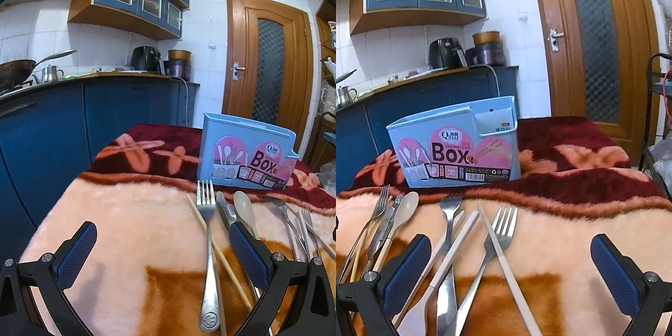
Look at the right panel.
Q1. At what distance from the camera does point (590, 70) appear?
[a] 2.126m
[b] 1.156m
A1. b

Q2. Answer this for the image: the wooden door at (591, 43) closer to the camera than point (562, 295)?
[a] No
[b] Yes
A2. a

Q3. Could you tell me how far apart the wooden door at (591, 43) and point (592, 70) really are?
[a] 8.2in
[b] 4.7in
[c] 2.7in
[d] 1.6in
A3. a

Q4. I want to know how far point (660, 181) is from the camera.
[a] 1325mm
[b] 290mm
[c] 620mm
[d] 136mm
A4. b

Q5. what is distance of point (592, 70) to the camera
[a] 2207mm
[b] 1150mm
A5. b

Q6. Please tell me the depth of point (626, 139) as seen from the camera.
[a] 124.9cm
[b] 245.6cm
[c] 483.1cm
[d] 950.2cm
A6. a

